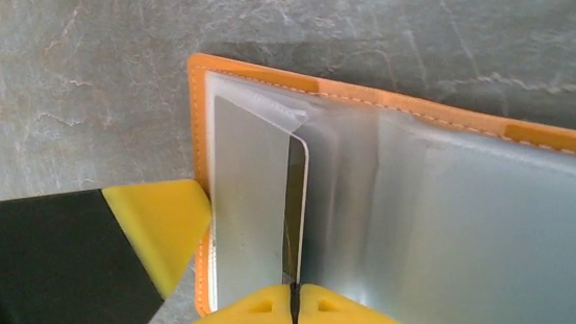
- How much farther forward along the approach axis is the whitish-silver credit card at pixel (257,188) than the fingertips in centimeters?
- 3.0cm
- is it lined up with the whitish-silver credit card at pixel (257,188) within 0.8cm or not
- No
